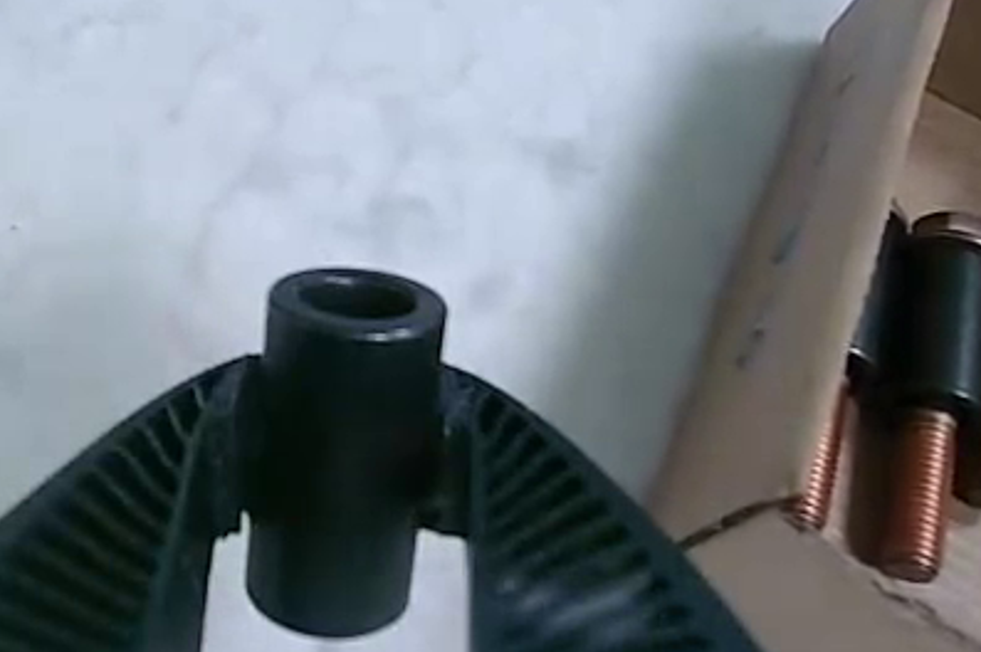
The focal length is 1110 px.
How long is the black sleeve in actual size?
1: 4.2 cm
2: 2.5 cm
1

